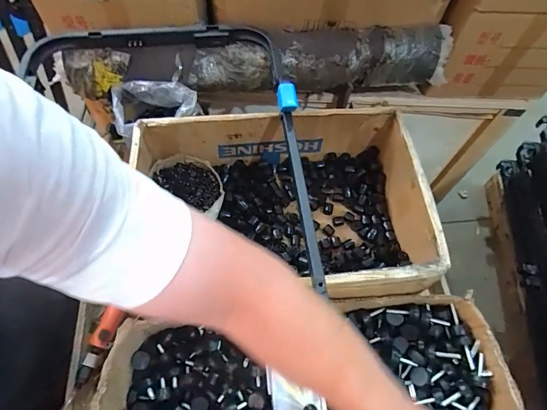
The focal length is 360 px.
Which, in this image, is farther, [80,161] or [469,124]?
[469,124]

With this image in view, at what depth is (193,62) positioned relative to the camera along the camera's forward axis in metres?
0.78

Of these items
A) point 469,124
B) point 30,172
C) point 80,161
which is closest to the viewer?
point 30,172

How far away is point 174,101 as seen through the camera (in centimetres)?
78.5

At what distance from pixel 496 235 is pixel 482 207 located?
226 mm

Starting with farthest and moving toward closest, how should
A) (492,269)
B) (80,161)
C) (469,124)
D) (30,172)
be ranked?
1. (492,269)
2. (469,124)
3. (80,161)
4. (30,172)

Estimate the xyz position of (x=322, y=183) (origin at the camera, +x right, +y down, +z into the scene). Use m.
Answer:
(0.110, -0.048, 0.818)

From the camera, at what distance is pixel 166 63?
0.78m

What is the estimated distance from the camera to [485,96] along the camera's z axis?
1006 millimetres

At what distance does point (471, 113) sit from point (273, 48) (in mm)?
657

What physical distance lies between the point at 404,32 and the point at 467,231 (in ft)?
3.30

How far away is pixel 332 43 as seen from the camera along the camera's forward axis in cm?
81.4

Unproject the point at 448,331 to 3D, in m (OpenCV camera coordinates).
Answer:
(0.294, 0.212, 0.609)

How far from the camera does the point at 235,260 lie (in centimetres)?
32.3

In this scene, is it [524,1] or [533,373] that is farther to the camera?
[533,373]

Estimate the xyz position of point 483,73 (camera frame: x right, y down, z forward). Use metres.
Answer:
(0.543, -0.340, 0.939)

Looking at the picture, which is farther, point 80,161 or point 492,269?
point 492,269

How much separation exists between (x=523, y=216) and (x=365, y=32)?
112.7 cm

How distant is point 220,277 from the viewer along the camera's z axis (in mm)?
312

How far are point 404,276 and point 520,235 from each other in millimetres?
1230

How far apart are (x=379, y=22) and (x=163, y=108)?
20.98 inches

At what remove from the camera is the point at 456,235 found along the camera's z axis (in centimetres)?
154.0

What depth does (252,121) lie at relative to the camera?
70.5 cm
